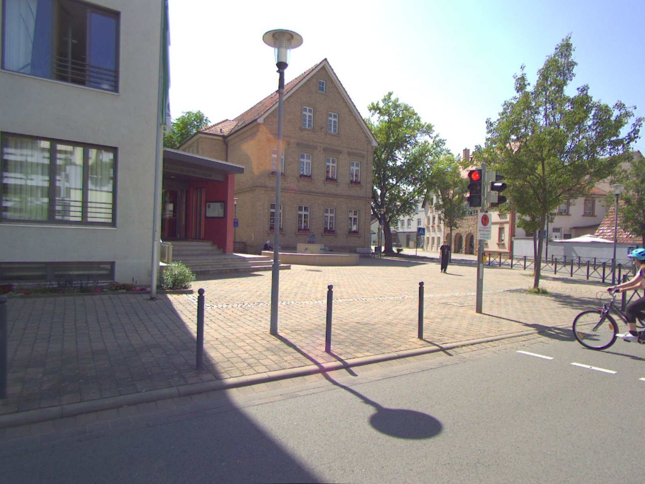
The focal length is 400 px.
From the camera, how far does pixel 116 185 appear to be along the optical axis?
982cm

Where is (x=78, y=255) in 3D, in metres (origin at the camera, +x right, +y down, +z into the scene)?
(-5.92, 0.31, 9.40)

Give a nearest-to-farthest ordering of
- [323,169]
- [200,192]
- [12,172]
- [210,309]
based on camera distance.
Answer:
[210,309] < [12,172] < [200,192] < [323,169]

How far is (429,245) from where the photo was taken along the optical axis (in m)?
68.1

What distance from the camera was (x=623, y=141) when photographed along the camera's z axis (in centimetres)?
1270

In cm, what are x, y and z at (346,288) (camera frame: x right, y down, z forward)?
(69, 129, 1133)

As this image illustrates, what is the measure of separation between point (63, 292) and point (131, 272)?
2174mm

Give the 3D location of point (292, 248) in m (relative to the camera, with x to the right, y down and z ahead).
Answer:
(-2.09, 0.43, 27.34)

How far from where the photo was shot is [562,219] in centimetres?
4499

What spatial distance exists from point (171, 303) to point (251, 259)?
8323 millimetres

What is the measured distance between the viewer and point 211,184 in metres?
18.0

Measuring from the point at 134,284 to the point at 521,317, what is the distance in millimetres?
8712

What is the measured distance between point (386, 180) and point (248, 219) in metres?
20.4

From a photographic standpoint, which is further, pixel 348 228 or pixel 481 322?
pixel 348 228

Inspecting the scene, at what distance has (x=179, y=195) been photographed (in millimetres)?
19046

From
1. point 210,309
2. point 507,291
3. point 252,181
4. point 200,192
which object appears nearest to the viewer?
point 210,309

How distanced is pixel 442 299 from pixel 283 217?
72.2 feet

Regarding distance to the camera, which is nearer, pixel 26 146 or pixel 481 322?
pixel 481 322

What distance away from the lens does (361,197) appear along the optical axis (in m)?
35.4

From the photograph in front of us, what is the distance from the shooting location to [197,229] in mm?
18807

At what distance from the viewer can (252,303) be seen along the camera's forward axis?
27.7 ft

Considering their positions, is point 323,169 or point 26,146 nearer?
point 26,146

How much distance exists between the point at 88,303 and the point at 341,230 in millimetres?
27764
